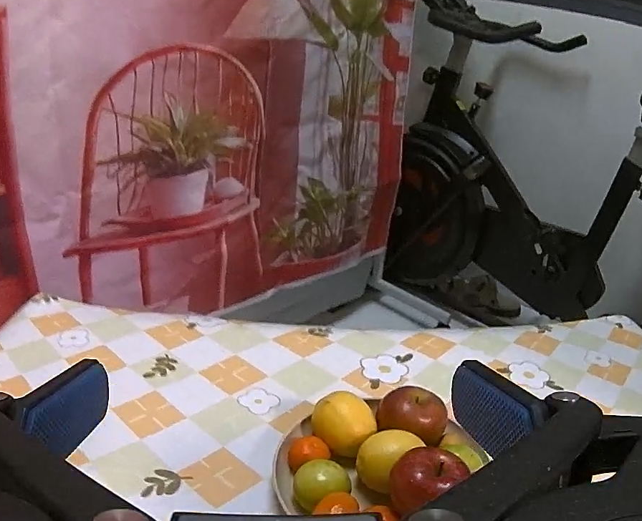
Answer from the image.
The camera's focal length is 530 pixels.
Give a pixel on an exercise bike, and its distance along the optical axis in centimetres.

<526, 214>, 127.1 centimetres

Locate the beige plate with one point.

<284, 471>

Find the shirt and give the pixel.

I'd need a view that shows the shirt, and this one doesn't.

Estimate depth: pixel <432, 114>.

I'd estimate 150.1 centimetres.

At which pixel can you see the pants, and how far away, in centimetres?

I can't find the pants in this picture.

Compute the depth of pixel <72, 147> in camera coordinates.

I'd say 81.7 centimetres.

